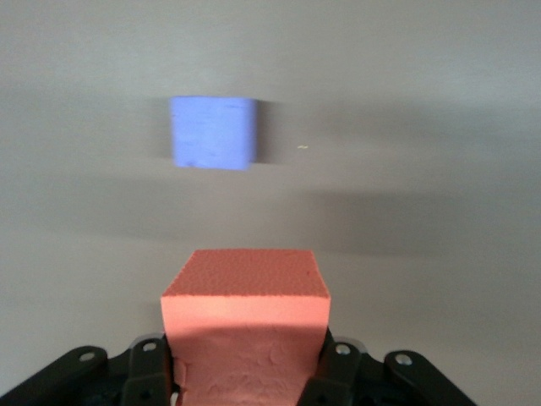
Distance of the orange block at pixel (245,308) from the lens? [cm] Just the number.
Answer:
11.7
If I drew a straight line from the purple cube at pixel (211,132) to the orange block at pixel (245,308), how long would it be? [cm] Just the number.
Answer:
18.1
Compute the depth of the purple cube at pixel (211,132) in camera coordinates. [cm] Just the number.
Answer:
26.6
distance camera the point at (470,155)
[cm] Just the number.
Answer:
31.6
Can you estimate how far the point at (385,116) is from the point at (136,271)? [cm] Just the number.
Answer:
32.0
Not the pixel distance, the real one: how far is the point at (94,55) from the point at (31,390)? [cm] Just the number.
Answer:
30.8
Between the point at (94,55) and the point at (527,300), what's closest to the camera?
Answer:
point at (94,55)
